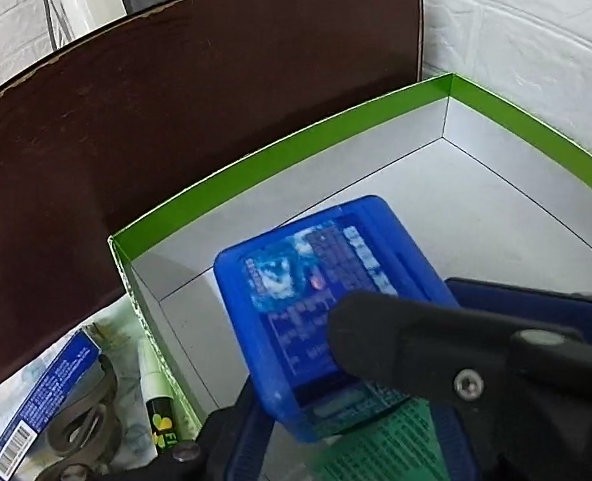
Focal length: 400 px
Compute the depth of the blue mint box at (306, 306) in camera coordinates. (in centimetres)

Depth: 9.7 cm.

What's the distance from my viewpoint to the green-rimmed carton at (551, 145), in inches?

About 9.1 in.

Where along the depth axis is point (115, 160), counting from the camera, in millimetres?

Somewhere near 192 mm.

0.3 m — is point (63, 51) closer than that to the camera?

Yes.

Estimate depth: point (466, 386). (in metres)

0.057 m from the camera.

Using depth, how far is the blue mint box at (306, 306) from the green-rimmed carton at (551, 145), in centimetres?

Just about 23.7 cm.

